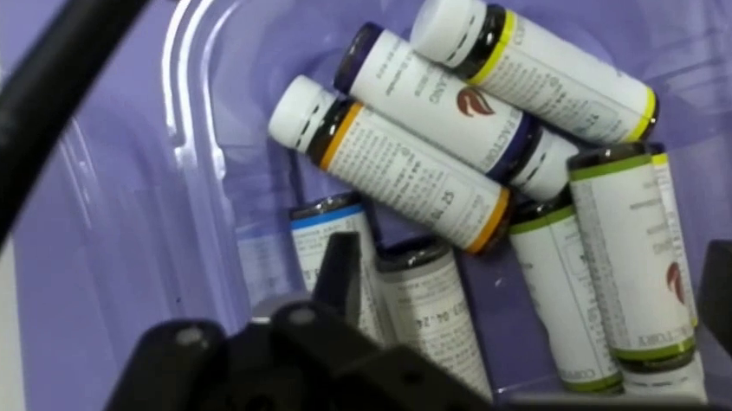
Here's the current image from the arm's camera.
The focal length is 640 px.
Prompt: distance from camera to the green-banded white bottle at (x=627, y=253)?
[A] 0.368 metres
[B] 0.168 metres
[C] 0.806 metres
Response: [B] 0.168 metres

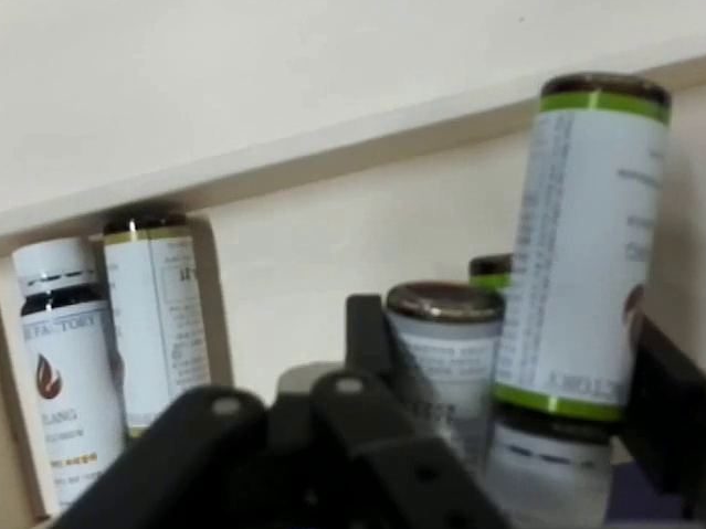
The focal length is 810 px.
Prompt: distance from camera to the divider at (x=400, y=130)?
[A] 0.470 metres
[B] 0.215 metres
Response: [B] 0.215 metres

